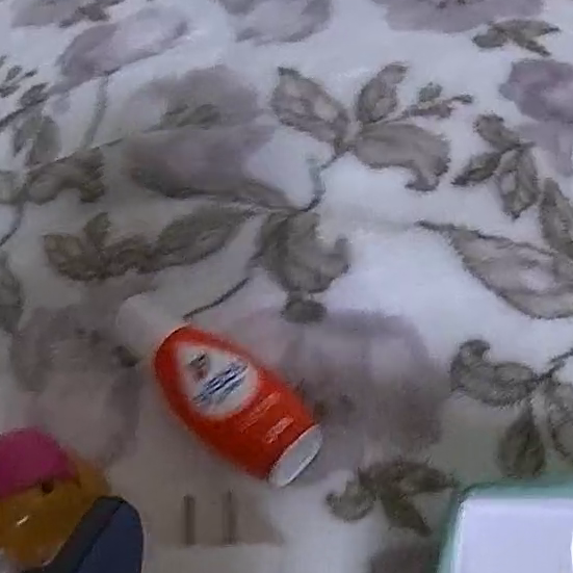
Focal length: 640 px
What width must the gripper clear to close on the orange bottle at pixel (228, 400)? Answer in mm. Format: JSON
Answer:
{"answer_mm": 27}
